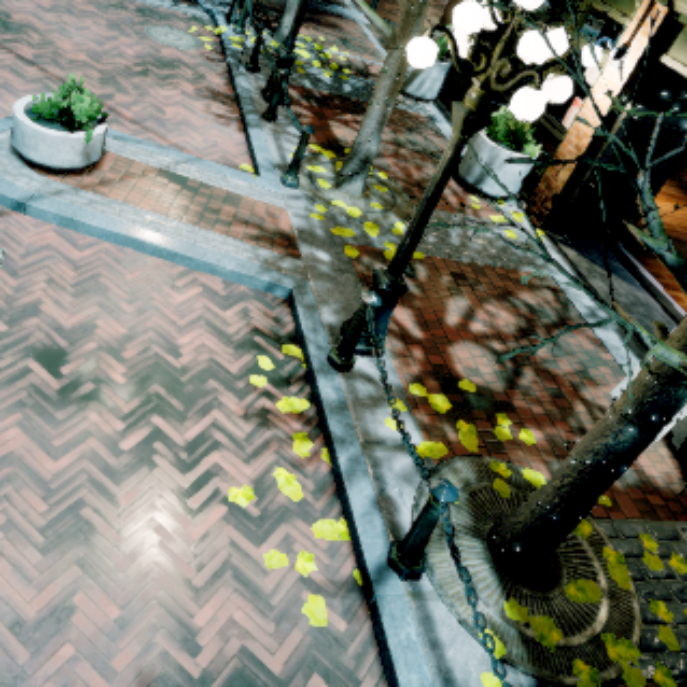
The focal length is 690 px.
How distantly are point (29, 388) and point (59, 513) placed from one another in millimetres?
1136

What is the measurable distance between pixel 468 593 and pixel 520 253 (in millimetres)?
6220

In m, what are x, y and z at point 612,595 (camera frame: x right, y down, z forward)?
(2.04, 1.87, 5.87)

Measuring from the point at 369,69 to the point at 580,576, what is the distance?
11.3 metres

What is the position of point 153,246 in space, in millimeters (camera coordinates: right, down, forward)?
(-2004, -1037, 7053)

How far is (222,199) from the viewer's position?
8221 millimetres

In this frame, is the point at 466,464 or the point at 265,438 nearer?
the point at 265,438

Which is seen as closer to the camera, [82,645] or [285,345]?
[82,645]

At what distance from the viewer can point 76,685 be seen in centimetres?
413

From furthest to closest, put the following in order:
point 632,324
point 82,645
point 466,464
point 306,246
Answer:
point 306,246 > point 466,464 > point 82,645 > point 632,324

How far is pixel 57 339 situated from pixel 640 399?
452cm

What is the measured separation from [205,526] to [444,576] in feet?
5.80

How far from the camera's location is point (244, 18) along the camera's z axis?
12.9 metres

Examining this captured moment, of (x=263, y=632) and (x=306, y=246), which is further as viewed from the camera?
(x=306, y=246)

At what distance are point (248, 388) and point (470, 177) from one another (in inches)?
241

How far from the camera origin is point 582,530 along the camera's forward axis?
20.5 ft

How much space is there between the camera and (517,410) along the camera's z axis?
23.7 ft

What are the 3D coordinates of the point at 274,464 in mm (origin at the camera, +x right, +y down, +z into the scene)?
(-575, 930, 5759)

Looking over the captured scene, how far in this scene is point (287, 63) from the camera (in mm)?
10547

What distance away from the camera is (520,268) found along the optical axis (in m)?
9.51

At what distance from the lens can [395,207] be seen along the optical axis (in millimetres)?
9564

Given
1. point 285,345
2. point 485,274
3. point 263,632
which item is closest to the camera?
point 263,632

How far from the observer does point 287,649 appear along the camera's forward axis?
474 centimetres
